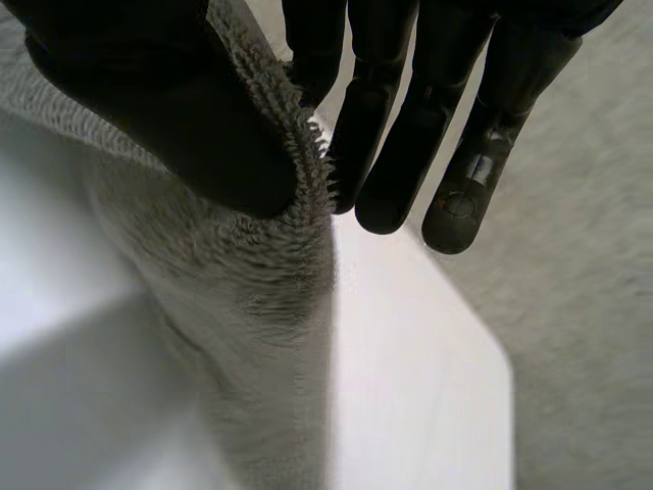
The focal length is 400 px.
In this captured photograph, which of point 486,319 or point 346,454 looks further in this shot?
point 486,319

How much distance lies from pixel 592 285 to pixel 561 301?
48 millimetres

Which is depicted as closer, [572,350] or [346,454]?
[346,454]

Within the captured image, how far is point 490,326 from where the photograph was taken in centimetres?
66.3

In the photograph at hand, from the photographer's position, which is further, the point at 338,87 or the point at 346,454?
the point at 338,87

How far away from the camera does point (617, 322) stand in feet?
1.906

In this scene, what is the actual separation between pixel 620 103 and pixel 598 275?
0.235 metres

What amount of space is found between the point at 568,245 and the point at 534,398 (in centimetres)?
27.1

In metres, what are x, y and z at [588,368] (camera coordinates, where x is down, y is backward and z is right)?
(0.196, -0.617, 0.411)

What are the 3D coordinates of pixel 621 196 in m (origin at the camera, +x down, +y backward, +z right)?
(-0.061, -0.536, 0.402)

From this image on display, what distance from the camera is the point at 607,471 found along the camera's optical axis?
25.61 inches

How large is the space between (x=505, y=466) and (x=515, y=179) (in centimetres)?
38.0

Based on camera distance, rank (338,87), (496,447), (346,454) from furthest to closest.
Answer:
(338,87), (496,447), (346,454)

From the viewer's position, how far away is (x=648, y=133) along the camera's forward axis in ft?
1.656

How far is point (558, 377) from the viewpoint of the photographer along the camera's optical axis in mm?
640

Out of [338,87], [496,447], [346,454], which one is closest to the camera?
[346,454]

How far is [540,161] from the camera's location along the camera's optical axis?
566mm

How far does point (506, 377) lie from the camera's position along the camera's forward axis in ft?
1.986

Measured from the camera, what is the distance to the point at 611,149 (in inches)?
20.71

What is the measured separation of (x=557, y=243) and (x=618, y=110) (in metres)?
0.190

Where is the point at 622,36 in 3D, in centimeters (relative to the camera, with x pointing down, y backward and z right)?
(-25.2, -49.0, 36.9)

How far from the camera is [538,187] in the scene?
0.576 metres

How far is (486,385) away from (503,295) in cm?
16.2
